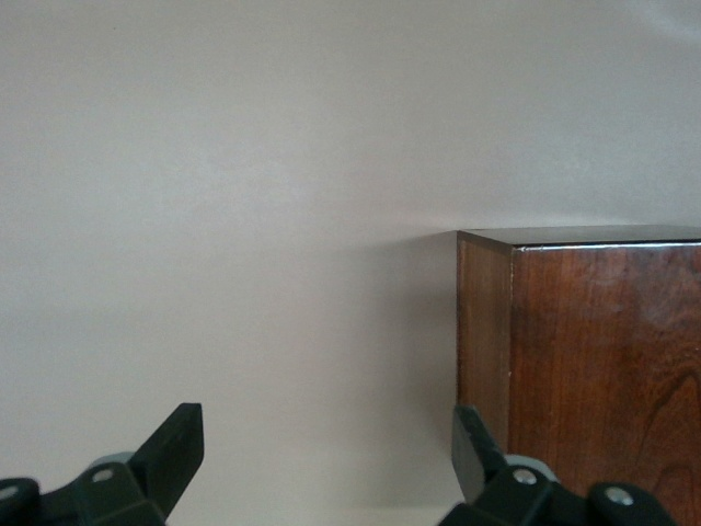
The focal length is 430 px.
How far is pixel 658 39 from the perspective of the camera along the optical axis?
0.530 metres

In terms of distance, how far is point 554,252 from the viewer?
357 millimetres

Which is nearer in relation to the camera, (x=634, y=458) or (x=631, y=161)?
(x=634, y=458)

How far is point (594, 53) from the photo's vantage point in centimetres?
53.3

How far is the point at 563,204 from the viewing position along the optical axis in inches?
22.04

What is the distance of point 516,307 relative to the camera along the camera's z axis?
364 millimetres

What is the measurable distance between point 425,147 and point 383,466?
0.454m

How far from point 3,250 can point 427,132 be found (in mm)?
600

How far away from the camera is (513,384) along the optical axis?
375mm

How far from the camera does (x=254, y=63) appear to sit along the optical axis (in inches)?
21.33

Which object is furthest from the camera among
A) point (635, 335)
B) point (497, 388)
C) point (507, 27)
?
point (507, 27)

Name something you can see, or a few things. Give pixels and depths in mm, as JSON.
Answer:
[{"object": "box", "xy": [592, 352], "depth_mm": 368}]

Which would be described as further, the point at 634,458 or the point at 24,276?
the point at 24,276

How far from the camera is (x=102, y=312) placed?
0.592 metres

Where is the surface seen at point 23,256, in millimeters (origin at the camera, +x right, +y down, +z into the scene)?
(-458, -15, 583)

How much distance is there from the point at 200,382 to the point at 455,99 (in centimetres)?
52.0

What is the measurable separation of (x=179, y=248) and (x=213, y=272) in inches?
2.21

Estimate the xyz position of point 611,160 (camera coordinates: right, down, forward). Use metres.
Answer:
(0.337, -0.140, 0.551)
